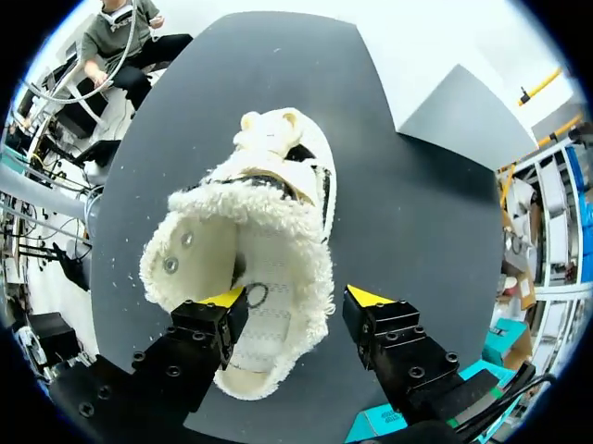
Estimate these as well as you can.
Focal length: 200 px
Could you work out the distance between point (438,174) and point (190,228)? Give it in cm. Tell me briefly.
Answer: Straight-line distance, point (438,174) to point (190,228): 29.4 centimeters.
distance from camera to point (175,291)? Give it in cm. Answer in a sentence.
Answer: The camera's distance to point (175,291) comes out to 9.4 centimeters.
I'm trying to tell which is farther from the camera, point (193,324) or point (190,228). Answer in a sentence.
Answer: From the camera's viewpoint, the farther of point (193,324) and point (190,228) is point (190,228).
